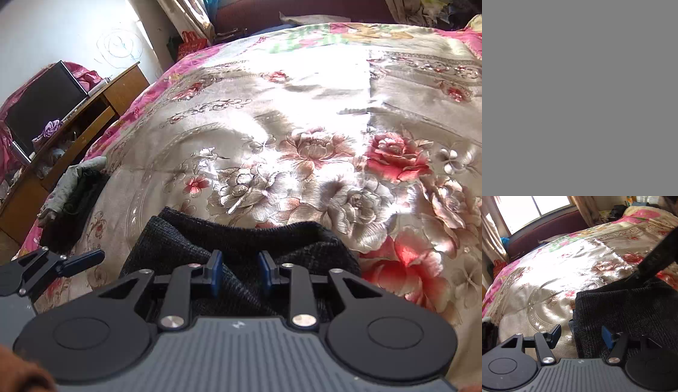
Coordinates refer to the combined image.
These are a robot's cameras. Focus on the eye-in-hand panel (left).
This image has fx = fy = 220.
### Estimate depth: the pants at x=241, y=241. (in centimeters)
From the viewpoint of this photo, the pants at x=241, y=241 is 16.6 centimeters away.

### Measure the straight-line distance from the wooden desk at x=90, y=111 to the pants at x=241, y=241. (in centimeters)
Going straight from the wooden desk at x=90, y=111 to the pants at x=241, y=241 covers 149.5 centimeters.

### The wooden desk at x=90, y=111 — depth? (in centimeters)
Looking through the camera, the wooden desk at x=90, y=111 is about 114.0 centimeters away.

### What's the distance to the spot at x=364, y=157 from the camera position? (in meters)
From the viewpoint of this photo, the spot at x=364, y=157 is 0.249 meters away.

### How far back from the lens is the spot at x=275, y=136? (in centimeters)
Along the camera's viewing axis, the spot at x=275, y=136 is 33.7 centimeters out.

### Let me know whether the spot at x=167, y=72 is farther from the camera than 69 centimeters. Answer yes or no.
Yes

